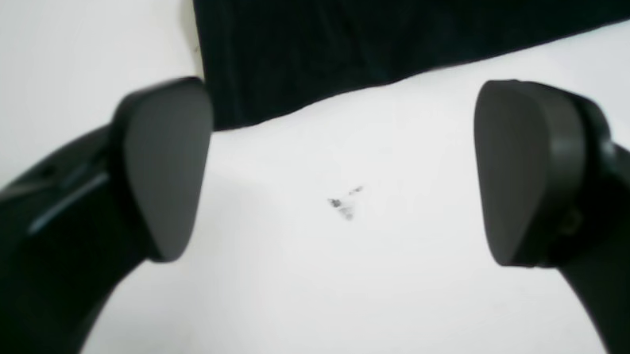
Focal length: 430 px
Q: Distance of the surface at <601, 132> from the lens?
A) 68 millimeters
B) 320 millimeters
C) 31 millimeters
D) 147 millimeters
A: A) 68 millimeters
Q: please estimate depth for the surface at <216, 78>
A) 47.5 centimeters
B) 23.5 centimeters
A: B) 23.5 centimeters
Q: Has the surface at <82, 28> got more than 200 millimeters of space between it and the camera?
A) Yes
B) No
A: A) Yes
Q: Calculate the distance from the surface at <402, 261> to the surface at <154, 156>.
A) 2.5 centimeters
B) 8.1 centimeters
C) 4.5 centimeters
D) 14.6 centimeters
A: D) 14.6 centimeters
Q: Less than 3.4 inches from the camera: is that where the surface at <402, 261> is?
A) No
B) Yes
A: A) No
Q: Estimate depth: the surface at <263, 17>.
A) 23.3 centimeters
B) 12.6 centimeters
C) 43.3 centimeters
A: A) 23.3 centimeters
